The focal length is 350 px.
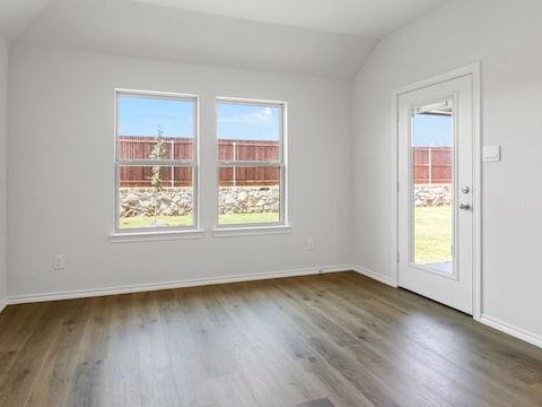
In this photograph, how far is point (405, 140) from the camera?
3830 millimetres

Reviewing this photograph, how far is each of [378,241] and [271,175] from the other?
4.93 feet

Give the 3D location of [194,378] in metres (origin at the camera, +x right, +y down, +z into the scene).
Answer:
(-0.46, 1.04, 2.04)

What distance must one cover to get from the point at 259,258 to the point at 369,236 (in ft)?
4.59

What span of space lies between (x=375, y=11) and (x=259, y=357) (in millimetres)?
3299

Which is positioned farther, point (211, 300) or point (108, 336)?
point (211, 300)

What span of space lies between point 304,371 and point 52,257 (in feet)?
8.67

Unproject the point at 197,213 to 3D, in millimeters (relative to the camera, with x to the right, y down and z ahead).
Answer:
(-861, 111, 3952)

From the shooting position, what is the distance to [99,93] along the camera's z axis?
340 cm

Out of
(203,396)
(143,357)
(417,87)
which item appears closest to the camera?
(203,396)

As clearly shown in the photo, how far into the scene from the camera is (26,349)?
2.28 meters

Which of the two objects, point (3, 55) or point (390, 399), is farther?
point (3, 55)

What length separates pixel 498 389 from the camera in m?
2.07

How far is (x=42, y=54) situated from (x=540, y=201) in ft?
14.3

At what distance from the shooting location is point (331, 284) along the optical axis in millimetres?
4049

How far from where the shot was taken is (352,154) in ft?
15.4

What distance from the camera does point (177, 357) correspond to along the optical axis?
7.45ft

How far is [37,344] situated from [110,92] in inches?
94.9

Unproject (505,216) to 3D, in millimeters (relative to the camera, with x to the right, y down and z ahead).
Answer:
(1807, 102, 2898)

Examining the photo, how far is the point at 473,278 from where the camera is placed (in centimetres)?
313

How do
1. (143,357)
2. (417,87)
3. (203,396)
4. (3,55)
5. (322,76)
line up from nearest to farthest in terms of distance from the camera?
(203,396), (143,357), (3,55), (417,87), (322,76)

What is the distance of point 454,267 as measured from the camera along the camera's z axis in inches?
130

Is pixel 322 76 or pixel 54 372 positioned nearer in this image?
pixel 54 372
